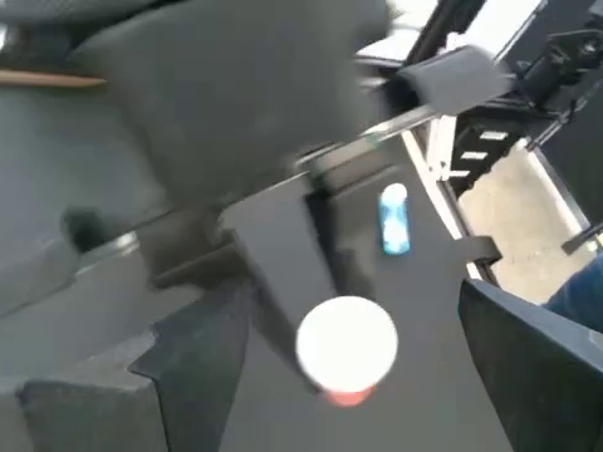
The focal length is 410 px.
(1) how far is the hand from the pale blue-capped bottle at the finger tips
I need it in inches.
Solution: 10.7 in
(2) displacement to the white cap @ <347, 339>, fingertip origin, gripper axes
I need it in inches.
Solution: Left by 0.1 in, then down by 0.6 in, then forward by 0.1 in
